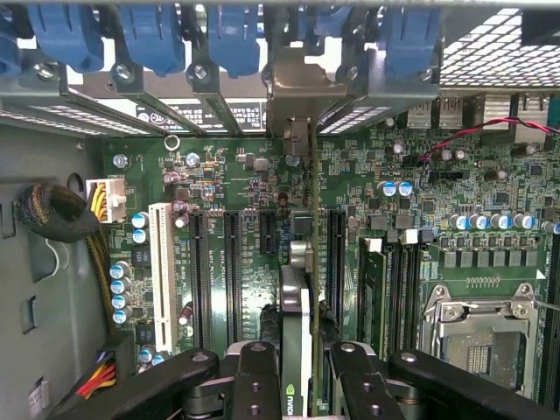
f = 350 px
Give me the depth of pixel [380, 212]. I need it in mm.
208 millimetres.
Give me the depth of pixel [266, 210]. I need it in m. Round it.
0.20 metres.
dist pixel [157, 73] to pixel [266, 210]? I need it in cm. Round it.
12 centimetres.
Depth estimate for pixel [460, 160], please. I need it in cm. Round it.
20 centimetres.
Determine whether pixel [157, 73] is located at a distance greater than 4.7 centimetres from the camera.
Yep.
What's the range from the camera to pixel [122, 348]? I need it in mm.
195 millimetres.
